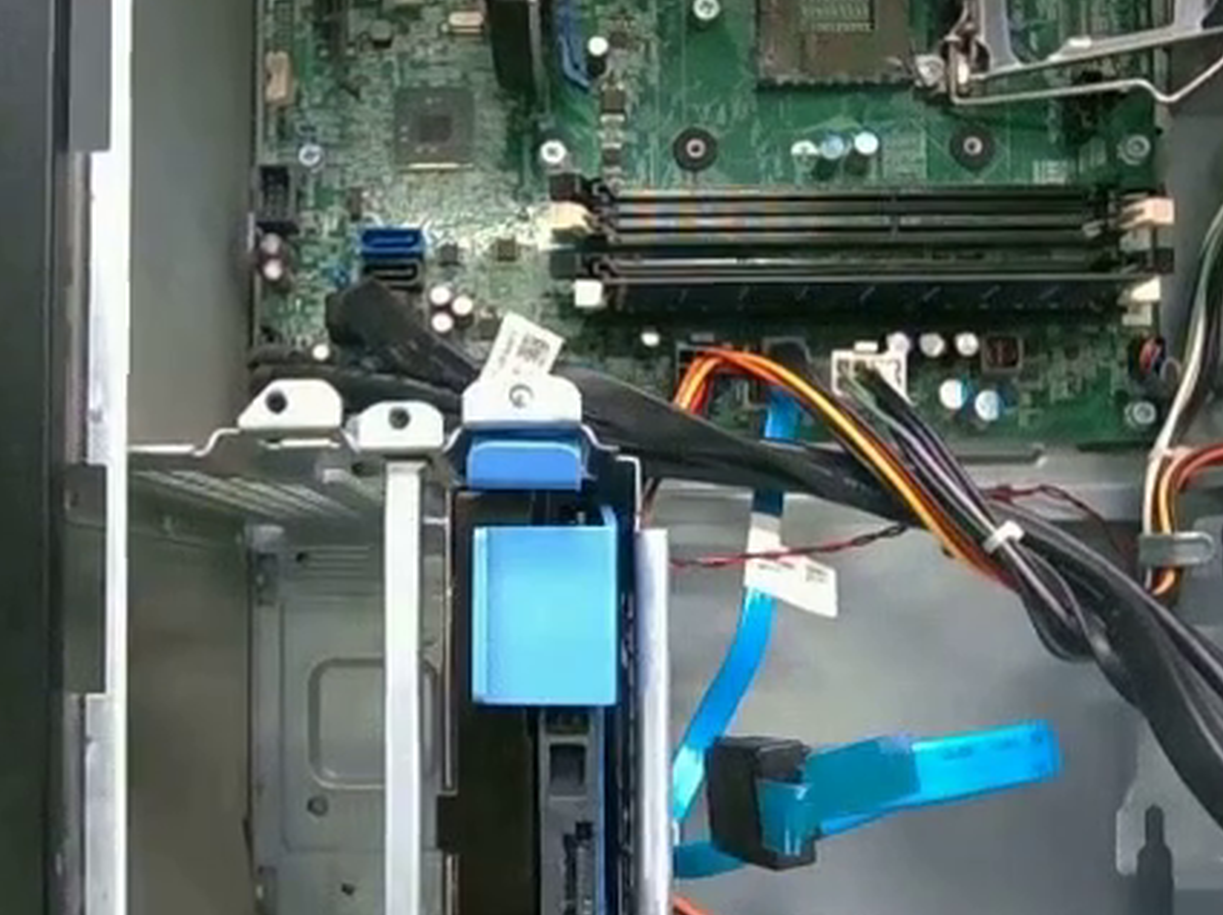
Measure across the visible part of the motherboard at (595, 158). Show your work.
True size ≈ 24.2 cm
Endpoints: (260, 158), (1155, 158)
Size in pixels = 1155 - 260 = 895 px
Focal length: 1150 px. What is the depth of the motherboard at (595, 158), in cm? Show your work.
Depth = focal length · true size / size in pixels = 1150 · 24.2 / 895 = 31.1 cm
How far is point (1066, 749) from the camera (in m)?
0.319
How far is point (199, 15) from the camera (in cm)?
26.0
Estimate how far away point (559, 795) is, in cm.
17.1
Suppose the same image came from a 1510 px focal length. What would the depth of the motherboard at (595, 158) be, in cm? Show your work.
Depth = focal length · true size / size in pixels = 1510 · 24.2 / 895 = 40.8 cm
